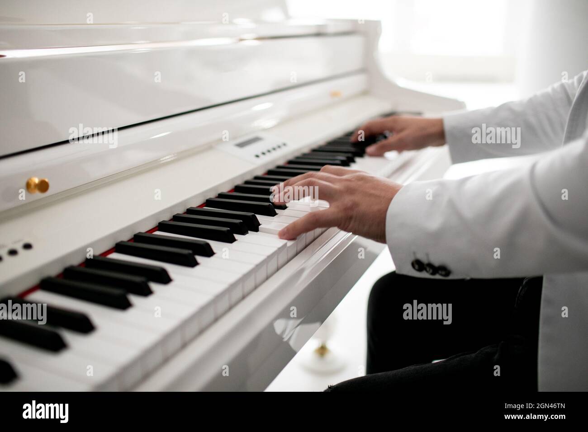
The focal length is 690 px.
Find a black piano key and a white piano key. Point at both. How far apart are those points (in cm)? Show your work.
Black piano key: at (87, 292), depth ≈ 63.6 cm
White piano key: at (114, 326), depth ≈ 60.5 cm
Offset in the image plane ≈ 4.2 cm
Depth offset = 63.6 - 60.5 = 3.1 cm
Straight-line distance = √(offset in the image plane² + depth offset²) = √(4.2² + 3.1²) = 5.2 cm
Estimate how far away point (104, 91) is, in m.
0.823
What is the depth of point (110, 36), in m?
0.836
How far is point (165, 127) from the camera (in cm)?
91.2
